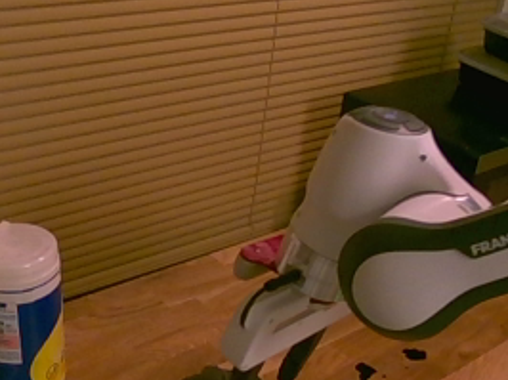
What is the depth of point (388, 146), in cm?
63.2
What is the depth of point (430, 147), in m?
0.644
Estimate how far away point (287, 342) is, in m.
0.763
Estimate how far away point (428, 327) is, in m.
0.581
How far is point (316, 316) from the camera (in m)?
0.775
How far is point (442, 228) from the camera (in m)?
0.560
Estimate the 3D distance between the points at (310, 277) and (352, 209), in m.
0.082
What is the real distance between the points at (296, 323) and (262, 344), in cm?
5.0
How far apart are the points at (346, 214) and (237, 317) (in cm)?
13.9
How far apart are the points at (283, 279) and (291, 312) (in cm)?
3.6
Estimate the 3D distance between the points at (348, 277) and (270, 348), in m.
0.165
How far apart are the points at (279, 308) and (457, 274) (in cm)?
18.9
